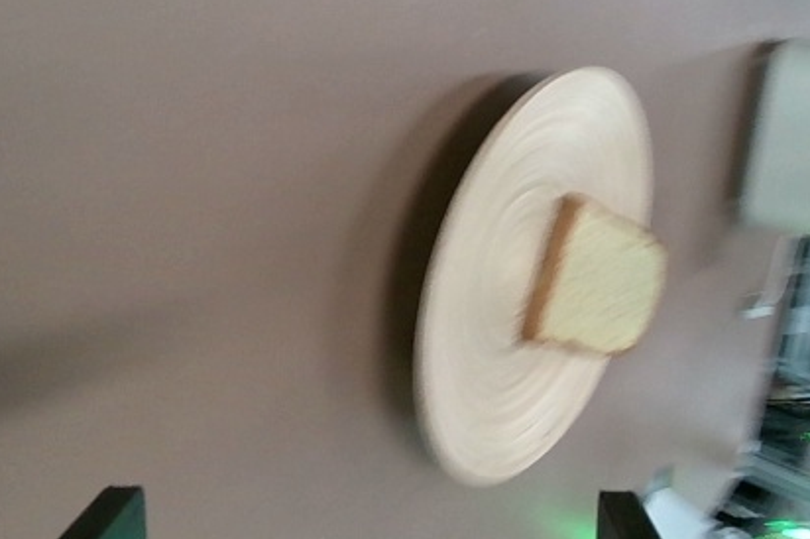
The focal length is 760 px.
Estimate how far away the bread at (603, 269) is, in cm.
58.5
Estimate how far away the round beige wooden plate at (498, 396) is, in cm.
50.8
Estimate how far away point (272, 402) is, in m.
0.39
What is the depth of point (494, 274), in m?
0.50
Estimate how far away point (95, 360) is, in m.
0.30
